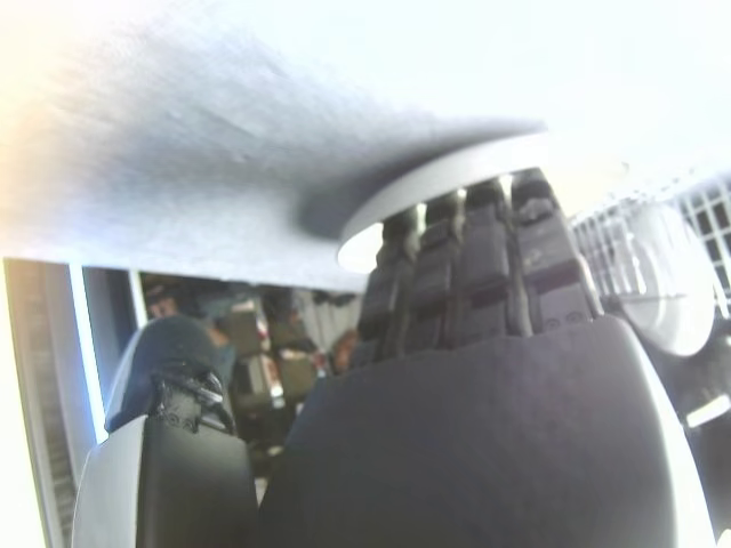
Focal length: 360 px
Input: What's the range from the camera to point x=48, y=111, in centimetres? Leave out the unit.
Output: 10.1
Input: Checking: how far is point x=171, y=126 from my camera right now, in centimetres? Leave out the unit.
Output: 12.3
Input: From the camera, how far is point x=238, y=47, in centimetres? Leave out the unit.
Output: 9.9
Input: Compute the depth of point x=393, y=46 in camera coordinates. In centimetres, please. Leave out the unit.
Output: 11.4
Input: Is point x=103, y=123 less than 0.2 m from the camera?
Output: Yes.
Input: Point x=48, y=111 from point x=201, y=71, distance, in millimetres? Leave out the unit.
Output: 47
